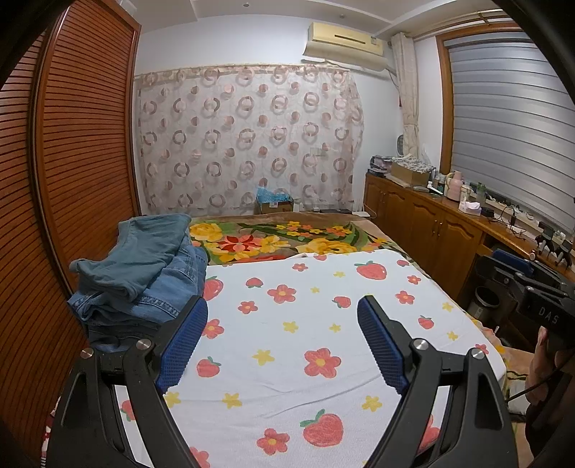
Q: How far is the bed at (306, 317) from me, looking through this camera?
(A) 0.53 m
(B) 0.15 m
(C) 0.35 m
(D) 0.23 m
A: C
Q: 1 m — is the spot at (400, 157) closer than that to the camera?
(A) Yes
(B) No
A: B
Q: Which of the spot at (349, 281) and the spot at (315, 135) is at the front, depth-wise?
(A) the spot at (349, 281)
(B) the spot at (315, 135)
A: A
